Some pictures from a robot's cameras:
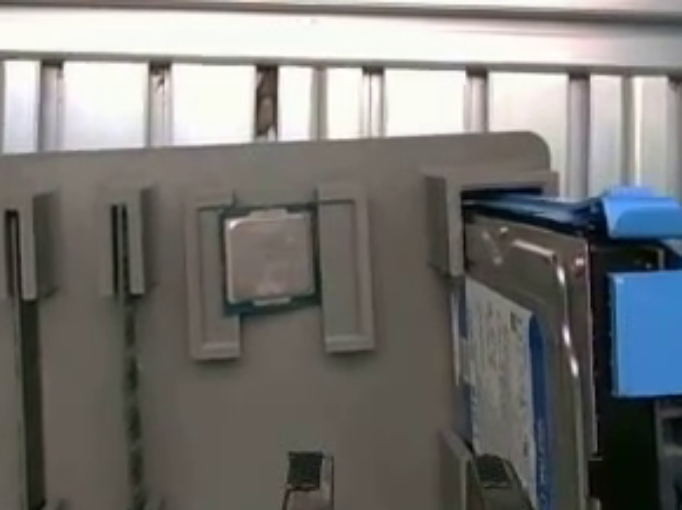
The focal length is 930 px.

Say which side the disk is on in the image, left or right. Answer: right
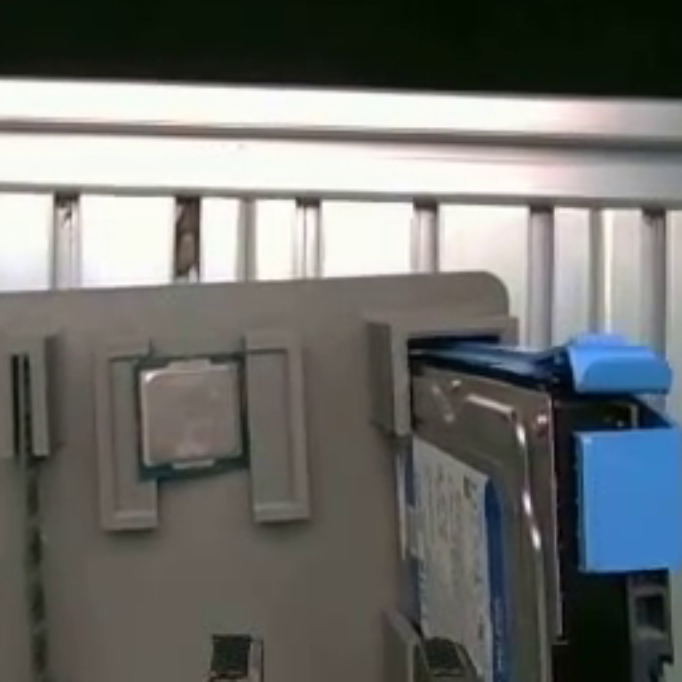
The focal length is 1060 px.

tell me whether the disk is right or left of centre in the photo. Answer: right
